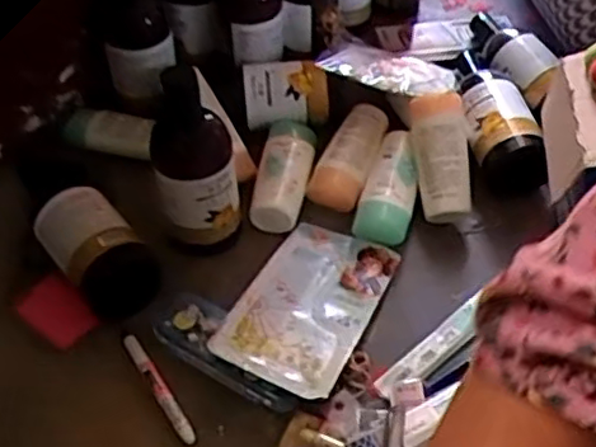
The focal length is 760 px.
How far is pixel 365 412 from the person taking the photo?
21.62 inches

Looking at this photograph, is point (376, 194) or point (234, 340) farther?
point (376, 194)

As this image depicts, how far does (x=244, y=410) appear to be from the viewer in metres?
0.571

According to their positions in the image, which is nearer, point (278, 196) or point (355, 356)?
point (355, 356)

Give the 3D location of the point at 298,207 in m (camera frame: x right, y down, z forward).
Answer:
(0.000, -0.014, 0.670)

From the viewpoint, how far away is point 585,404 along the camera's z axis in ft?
0.823

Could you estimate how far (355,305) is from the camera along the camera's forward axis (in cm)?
61.6

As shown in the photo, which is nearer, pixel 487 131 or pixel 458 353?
pixel 458 353

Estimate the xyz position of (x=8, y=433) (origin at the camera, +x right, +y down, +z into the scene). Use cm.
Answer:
(-20.9, 15.2, 55.7)

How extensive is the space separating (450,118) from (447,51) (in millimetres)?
170

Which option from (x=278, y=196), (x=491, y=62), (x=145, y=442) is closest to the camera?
(x=145, y=442)

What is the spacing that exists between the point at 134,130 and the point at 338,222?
0.218 m

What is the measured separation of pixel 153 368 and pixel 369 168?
0.869ft

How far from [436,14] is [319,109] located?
0.246m

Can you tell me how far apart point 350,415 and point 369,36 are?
0.441m

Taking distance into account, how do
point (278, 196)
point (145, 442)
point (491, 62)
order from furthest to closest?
point (491, 62)
point (278, 196)
point (145, 442)

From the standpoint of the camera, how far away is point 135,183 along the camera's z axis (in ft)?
2.350

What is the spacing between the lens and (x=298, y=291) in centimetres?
62.6

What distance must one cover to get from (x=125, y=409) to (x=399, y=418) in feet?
0.668

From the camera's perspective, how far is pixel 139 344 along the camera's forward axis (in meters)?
0.600

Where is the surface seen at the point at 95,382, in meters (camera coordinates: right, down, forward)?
(-0.154, 0.121, 0.585)

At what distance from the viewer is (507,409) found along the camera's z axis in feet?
0.901

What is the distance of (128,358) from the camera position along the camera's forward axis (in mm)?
600
